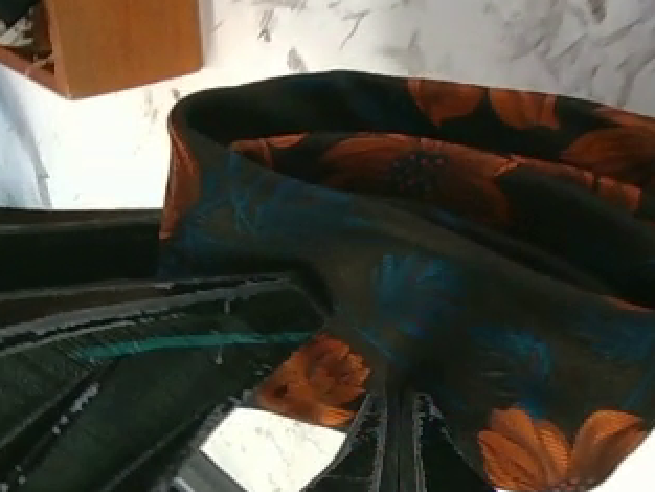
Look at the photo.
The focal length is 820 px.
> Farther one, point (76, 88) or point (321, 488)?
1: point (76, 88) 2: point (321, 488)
1
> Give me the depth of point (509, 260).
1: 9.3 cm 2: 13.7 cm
2
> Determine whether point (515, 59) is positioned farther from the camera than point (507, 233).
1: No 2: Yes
2
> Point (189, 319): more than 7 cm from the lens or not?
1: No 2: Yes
2
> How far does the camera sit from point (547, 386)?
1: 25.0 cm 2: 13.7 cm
2
